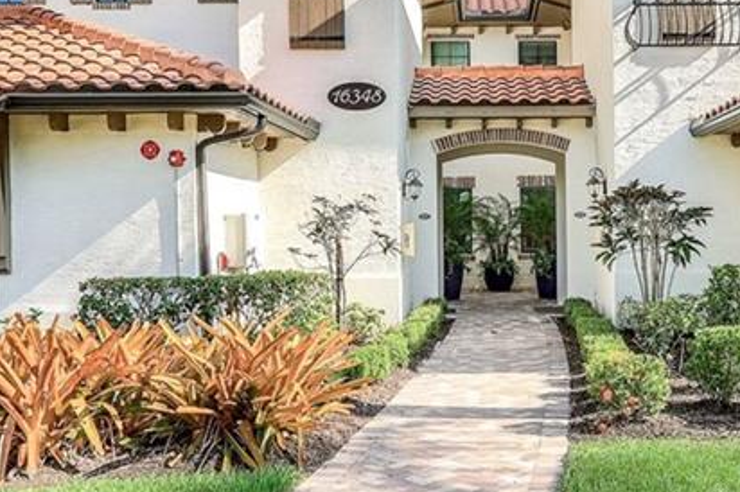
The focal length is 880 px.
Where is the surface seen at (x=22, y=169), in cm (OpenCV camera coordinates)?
(-422, -96, 1182)

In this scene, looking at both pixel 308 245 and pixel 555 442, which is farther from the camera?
pixel 308 245

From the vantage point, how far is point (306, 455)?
308 inches

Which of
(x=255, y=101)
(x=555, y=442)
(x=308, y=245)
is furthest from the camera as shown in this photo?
(x=308, y=245)

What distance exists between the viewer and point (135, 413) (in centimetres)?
806

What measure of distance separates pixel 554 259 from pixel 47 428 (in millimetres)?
14960

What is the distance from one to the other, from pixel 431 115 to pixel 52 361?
10.2 metres

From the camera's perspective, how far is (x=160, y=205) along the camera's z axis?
11.6 meters

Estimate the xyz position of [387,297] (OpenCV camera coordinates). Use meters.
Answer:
(0.36, 0.83, 14.36)

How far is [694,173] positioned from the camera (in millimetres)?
13957

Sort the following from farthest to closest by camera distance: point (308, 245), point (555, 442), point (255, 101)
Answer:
1. point (308, 245)
2. point (255, 101)
3. point (555, 442)

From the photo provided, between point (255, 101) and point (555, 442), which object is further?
point (255, 101)

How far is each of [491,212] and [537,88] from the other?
6.97 m

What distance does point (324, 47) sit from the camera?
1460cm

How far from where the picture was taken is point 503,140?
16.9 m

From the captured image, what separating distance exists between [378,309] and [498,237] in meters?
9.97

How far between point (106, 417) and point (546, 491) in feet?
12.9

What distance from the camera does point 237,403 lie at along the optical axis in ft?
25.5

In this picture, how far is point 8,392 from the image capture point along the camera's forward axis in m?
7.74

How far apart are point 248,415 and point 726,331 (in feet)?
15.6

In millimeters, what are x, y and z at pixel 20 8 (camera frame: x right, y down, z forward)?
(-6308, -4427, 17591)

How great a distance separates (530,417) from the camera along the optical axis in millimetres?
8932
